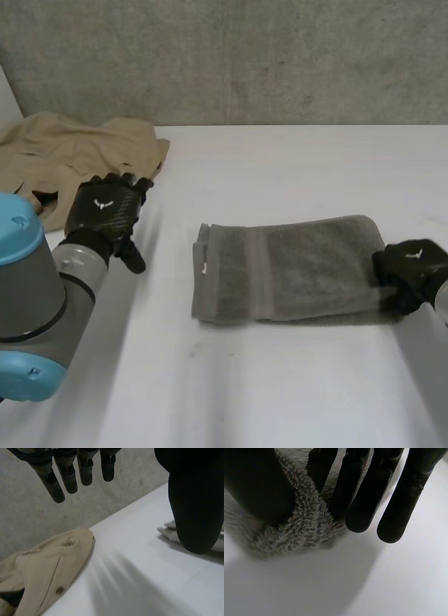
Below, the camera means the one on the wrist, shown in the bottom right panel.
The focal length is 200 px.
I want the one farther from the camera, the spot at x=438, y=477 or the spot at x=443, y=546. spot at x=438, y=477
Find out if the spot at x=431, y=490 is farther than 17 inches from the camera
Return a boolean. false
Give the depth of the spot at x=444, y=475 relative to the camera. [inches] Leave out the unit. 17.8
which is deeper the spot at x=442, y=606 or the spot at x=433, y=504 spot at x=433, y=504
